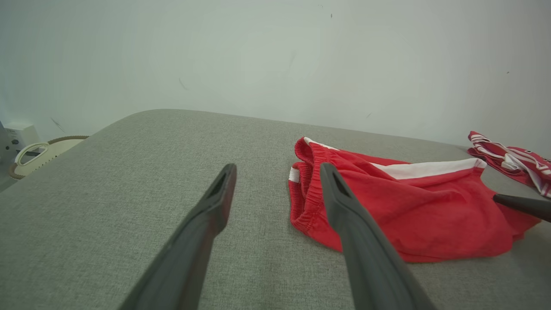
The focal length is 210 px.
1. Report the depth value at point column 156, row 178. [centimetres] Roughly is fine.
24 cm
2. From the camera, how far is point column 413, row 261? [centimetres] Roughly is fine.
19 cm
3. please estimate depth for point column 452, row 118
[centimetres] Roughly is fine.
60 cm
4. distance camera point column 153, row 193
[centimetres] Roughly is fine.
22 cm
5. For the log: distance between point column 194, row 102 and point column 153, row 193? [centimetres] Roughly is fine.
42 cm
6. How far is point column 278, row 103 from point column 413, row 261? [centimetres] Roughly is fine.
48 cm
